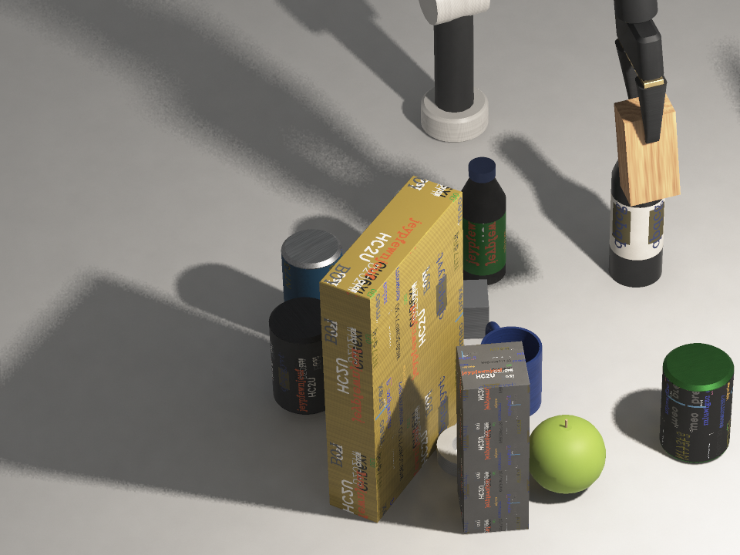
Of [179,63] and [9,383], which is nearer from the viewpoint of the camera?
[9,383]

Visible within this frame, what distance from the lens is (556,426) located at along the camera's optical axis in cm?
329.0

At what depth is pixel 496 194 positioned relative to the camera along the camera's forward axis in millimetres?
3511

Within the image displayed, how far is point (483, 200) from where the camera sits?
3.51 metres

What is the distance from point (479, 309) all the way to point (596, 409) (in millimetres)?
175

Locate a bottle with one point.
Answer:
(483,223)

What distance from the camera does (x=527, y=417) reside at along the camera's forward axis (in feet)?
10.44

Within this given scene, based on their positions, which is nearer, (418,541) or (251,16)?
(418,541)

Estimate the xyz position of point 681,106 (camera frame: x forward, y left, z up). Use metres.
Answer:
(3.820, -0.374, 0.205)

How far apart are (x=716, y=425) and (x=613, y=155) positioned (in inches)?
20.92

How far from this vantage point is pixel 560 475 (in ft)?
10.75

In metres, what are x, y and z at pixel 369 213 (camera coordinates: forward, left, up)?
(3.681, 0.000, 0.073)

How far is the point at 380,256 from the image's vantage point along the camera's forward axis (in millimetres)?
3147

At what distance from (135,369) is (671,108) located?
0.68 meters

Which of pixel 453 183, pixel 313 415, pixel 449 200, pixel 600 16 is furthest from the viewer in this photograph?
pixel 600 16

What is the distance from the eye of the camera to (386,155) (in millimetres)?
3763

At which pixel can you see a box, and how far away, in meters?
[392,346], 3.185 meters

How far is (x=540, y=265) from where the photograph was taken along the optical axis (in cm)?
360.3

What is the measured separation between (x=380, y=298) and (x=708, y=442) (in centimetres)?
43.1
